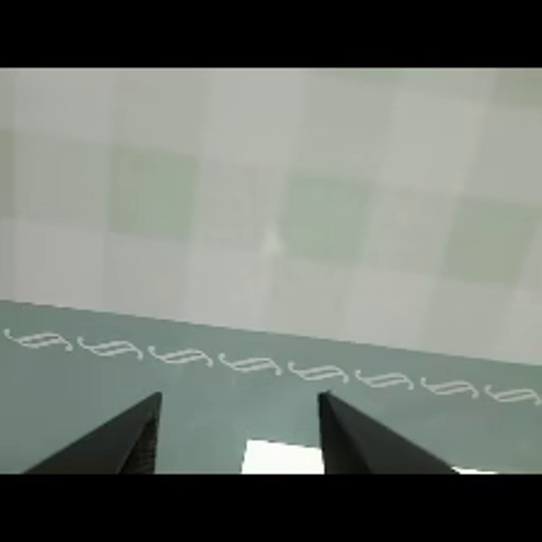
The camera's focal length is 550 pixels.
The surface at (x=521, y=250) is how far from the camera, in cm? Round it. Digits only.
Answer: 27
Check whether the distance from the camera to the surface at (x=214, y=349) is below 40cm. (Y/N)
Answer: Y
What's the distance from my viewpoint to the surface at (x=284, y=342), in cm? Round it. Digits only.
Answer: 28
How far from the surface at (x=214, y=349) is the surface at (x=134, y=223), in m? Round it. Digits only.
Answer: 0.08
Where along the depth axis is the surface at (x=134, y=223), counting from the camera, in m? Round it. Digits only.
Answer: 0.26
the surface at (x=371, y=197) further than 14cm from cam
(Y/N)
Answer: Y
